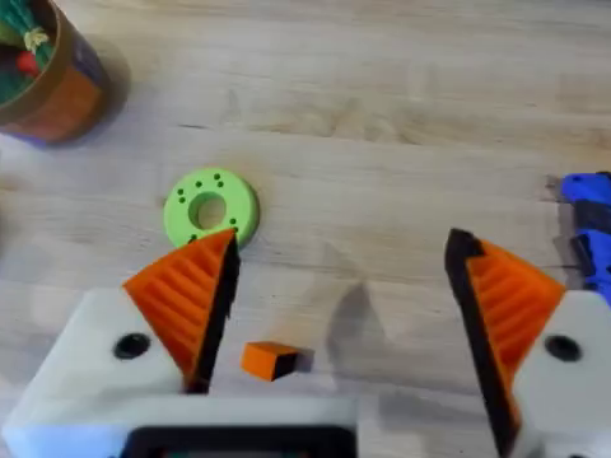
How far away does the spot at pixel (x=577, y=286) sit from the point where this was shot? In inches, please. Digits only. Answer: 15.6
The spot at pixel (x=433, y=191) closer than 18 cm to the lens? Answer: no
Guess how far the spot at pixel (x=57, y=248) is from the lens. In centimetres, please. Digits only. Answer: 48.8
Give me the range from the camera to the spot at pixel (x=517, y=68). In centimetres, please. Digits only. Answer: 44.8
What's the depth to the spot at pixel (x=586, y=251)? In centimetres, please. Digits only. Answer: 37.4
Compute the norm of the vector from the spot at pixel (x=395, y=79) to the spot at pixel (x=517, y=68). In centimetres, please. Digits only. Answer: 12.1
